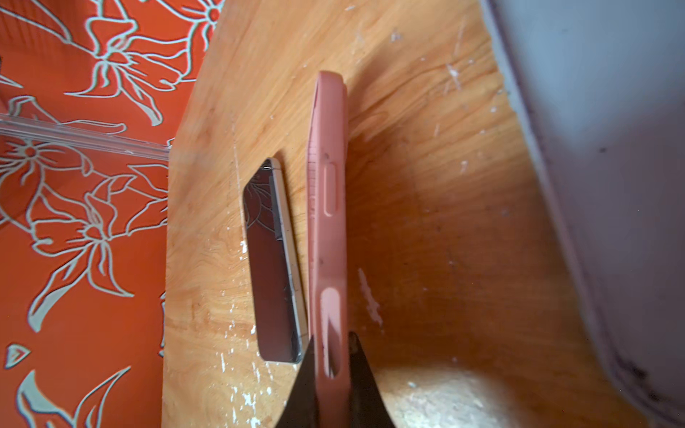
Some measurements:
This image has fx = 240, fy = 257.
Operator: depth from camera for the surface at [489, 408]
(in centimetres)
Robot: It's about 8.8 centimeters away.
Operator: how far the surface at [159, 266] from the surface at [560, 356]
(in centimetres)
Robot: Roughly 86.7 centimeters in a straight line.
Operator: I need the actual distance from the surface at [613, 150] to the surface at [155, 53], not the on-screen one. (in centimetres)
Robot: I get 65.3 centimeters.
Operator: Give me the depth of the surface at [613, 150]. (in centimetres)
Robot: Approximately 6.6 centimeters.
